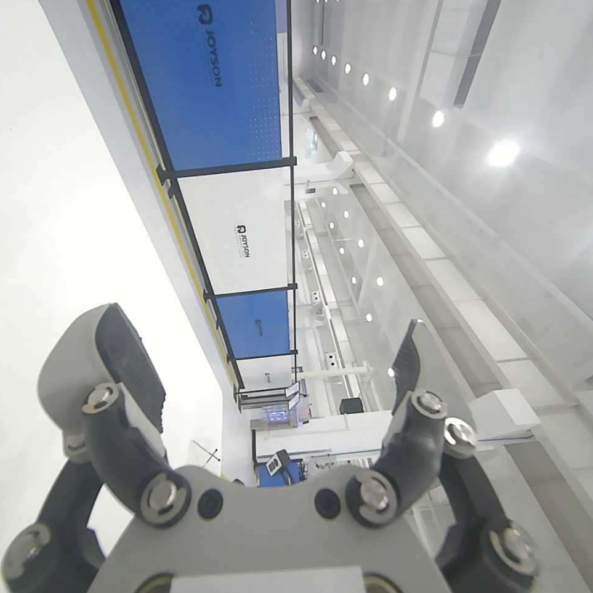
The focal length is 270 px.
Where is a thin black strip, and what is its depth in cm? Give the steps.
Position in the image: (282, 162)
Endpoints: (165, 176), (296, 160)
Size in pixels = √((296 - 165)² + (176 - 160)²) = 132 px
Physical size ≈ 106.0 cm
Distance = focal length × physical size / size in pixels = 270 × 106.0 / 132 = 216.8 cm
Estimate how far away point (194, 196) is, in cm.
230.5
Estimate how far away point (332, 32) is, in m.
7.534
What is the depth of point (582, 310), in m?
3.226
